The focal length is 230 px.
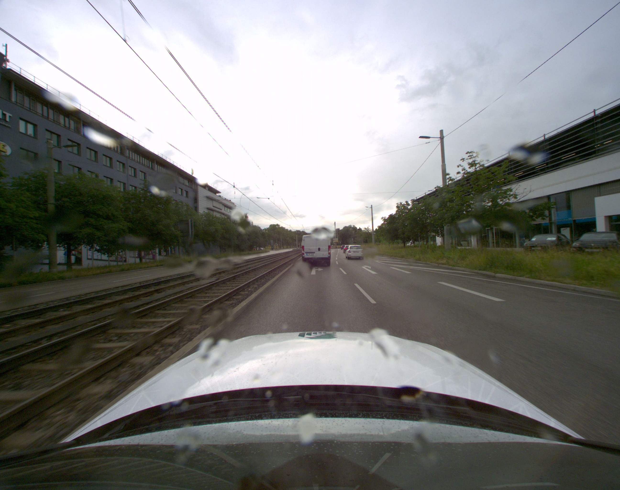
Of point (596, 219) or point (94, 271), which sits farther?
point (596, 219)

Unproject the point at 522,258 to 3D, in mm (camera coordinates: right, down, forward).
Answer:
(9166, 655, 10240)

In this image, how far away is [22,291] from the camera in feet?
38.8

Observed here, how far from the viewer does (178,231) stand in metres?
32.0

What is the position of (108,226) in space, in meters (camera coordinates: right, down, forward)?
(-18.94, -1.57, 21.37)

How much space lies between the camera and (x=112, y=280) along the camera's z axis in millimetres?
14308

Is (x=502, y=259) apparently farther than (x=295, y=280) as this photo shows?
Yes

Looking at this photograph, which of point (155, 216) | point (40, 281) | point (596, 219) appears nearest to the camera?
point (40, 281)

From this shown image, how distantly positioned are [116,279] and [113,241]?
11.4m

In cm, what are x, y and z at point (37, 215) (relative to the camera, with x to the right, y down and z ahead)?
(-1882, -187, 1579)

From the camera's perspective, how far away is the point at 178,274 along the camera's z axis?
14129mm

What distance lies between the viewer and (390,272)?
12.5 meters

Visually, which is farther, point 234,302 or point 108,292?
point 108,292

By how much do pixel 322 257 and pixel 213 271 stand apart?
7567 mm

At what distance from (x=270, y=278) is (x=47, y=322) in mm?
6460

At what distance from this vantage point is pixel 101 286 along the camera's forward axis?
11073 mm

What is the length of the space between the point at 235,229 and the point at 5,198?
39118mm

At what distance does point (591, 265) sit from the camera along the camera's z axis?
7660mm

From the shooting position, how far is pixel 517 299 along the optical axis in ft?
20.0

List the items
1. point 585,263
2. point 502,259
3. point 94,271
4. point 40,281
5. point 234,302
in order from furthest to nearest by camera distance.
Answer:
point 94,271
point 40,281
point 502,259
point 585,263
point 234,302

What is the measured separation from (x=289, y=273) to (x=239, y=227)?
5458 centimetres

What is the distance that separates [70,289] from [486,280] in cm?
1849

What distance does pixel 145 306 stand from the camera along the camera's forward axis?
6.45 meters
